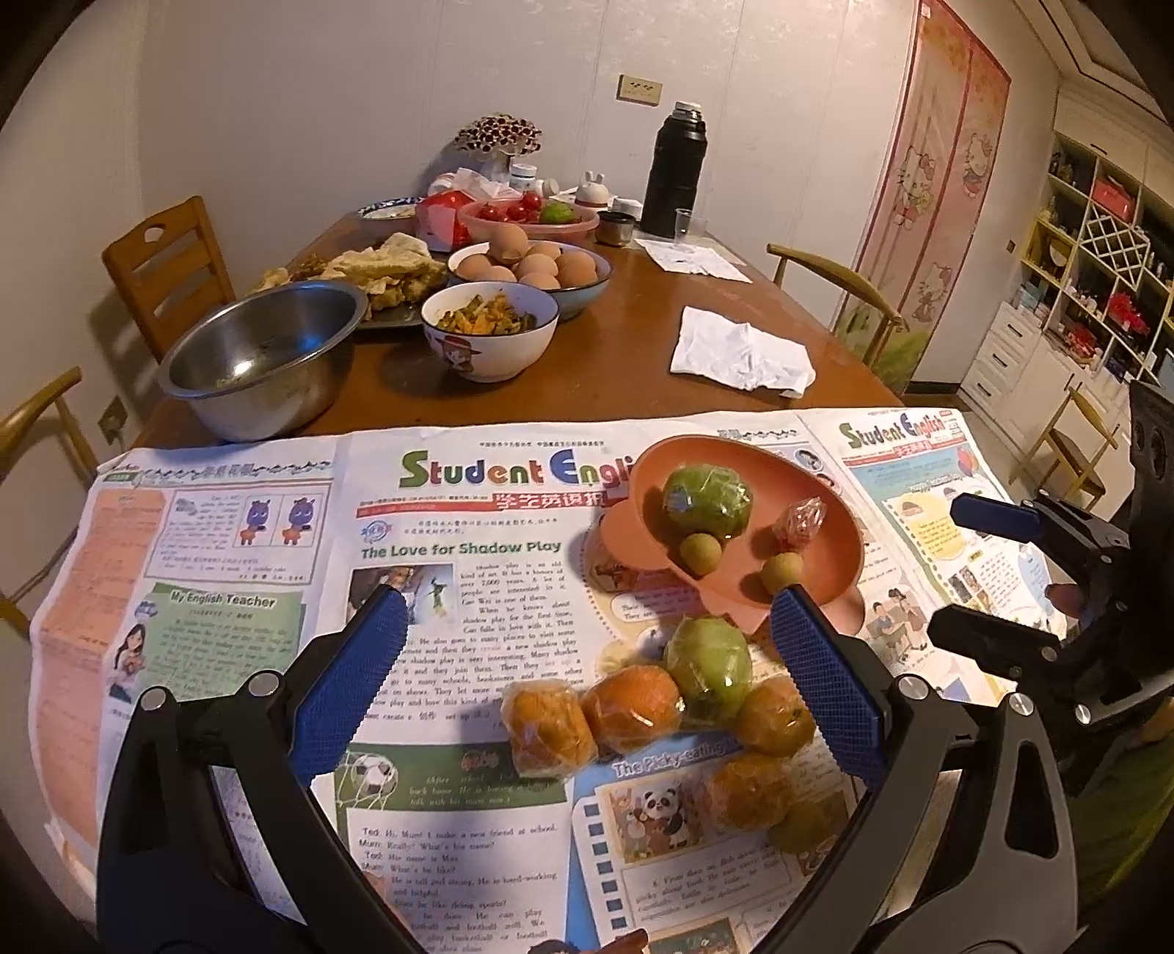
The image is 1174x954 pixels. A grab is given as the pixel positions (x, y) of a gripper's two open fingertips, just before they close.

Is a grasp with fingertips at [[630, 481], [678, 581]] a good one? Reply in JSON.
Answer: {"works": false, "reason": "slips"}

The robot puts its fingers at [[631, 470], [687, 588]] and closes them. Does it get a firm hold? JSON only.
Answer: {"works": false, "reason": "slips"}

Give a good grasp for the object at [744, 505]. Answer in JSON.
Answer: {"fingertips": [[650, 483], [754, 550]]}

